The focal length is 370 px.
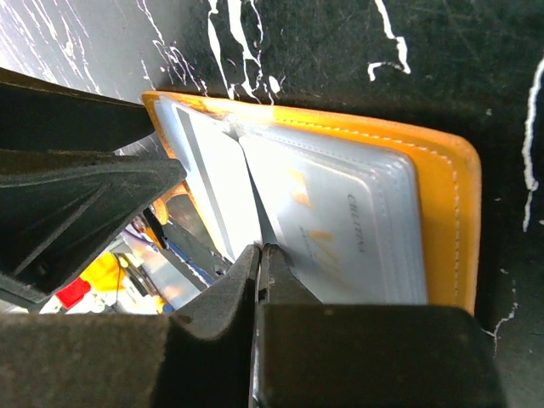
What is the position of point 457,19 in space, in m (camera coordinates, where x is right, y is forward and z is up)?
(0.030, 0.059, 0.030)

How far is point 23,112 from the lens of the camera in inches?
6.28

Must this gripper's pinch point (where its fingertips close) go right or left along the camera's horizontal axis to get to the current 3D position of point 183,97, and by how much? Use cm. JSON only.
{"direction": "left", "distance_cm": 3.1}

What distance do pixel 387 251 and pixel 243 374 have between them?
0.145ft

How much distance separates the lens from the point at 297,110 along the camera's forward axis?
0.100 m

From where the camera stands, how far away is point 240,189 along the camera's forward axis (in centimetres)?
13.7

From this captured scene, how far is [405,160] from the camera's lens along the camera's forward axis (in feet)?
0.242

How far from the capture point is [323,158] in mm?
89

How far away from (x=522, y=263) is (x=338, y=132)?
0.049 m

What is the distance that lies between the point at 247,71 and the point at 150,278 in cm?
79.2

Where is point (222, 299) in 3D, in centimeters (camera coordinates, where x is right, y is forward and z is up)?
(-1.2, 8.7, -2.3)

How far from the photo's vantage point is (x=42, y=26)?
26.6cm

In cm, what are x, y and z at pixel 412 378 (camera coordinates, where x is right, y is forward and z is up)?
(1.2, 3.0, -1.4)

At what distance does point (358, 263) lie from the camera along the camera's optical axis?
0.101 meters

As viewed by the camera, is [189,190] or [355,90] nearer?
[355,90]

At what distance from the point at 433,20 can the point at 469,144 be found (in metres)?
0.023

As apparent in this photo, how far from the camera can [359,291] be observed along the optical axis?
0.110 metres

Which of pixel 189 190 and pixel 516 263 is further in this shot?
pixel 189 190

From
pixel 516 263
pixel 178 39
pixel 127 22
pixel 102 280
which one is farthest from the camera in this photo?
pixel 102 280

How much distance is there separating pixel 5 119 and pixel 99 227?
0.194 feet

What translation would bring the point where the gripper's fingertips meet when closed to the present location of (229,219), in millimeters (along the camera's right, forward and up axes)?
(-15, 19, 12)

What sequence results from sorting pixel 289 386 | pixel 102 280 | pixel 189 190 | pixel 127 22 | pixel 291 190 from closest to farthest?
pixel 289 386 → pixel 291 190 → pixel 127 22 → pixel 189 190 → pixel 102 280

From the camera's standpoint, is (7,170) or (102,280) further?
(102,280)

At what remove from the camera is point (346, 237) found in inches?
3.85

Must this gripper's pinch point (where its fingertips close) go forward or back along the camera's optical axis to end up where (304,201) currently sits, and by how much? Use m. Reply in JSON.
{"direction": "back", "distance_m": 0.044}

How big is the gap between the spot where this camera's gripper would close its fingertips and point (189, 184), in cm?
6.6

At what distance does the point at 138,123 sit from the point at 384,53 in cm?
15.0
